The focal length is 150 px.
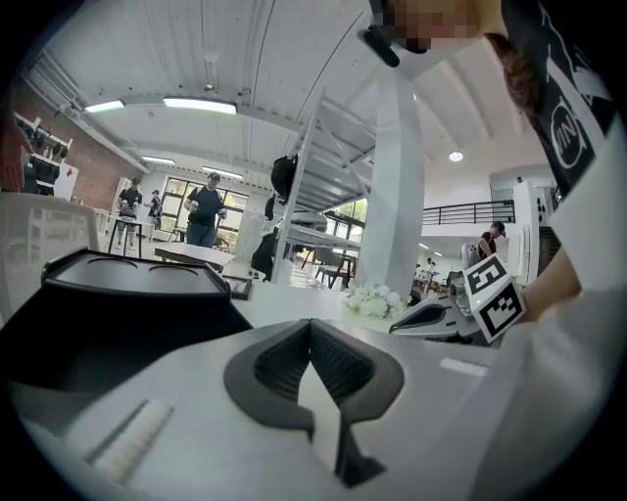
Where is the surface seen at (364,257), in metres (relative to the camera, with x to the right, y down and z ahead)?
(0.304, 0.055, 0.785)

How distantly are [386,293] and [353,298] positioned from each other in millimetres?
105

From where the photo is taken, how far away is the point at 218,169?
3.642 metres

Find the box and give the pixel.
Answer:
(126, 294)

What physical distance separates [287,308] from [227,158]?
4.575 metres

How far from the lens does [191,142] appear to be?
2689mm

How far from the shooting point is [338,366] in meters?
0.073

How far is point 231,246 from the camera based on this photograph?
4.945 m

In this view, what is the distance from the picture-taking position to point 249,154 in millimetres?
3230

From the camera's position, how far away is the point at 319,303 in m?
0.459

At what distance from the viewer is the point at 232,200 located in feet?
15.668

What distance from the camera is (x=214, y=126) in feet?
7.216

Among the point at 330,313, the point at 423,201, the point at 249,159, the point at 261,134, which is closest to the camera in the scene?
the point at 330,313

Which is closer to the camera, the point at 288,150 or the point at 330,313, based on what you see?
the point at 330,313

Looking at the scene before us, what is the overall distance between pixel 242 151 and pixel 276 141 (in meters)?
1.123

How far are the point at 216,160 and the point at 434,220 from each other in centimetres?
855.0

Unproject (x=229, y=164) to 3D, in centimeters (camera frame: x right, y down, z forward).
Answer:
(-219.8, -228.8, 345.6)

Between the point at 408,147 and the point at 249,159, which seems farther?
the point at 249,159
